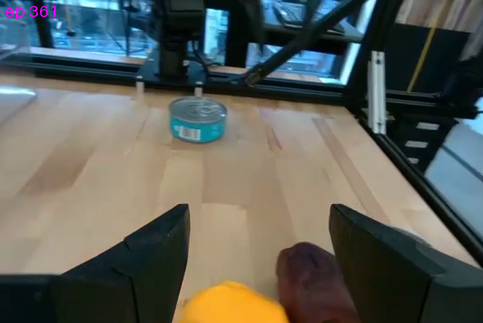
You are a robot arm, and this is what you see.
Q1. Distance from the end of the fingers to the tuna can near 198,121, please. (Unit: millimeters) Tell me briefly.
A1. Around 334 millimetres to the tuna can near 198,121.

